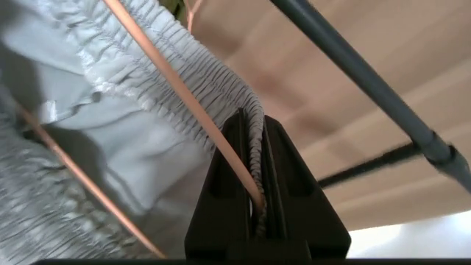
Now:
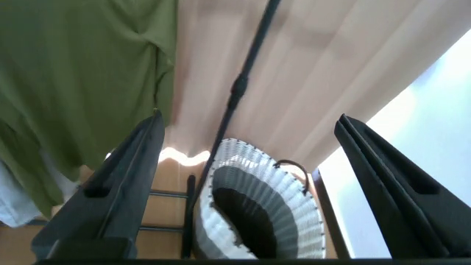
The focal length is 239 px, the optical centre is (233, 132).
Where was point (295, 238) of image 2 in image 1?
out of view
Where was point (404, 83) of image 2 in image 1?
[399, 219]
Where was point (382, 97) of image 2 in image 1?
[374, 219]
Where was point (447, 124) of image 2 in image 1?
out of view
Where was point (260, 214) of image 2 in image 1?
out of view
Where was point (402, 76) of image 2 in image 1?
[400, 214]
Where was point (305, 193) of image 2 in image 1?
out of view
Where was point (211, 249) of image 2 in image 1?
out of view
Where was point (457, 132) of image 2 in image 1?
out of view
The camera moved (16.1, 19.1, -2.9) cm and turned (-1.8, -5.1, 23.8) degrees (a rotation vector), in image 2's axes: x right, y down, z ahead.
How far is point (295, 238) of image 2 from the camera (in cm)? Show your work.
Match in image 1: out of view, so can't triangulate
Depth ≈ 83.1 cm
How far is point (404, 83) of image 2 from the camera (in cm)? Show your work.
Match in image 1: (399, 219)
Lens distortion: small
Without the rotation = (399, 219) rotated by (1.8, 5.1, -23.8) degrees = (453, 133)
Shift in y = 133 − 83 = 50 px
Pixels from centre = 133 − 132 = 1 px
Depth = (focal length × move down − pixels from centre × move ahead) / shift = (239 × 19.1 − 1 × (-2.9)) / 50 = (4564.9 − (-2.9)) / 50 = 4567.8 / 50 = 91.4 cm
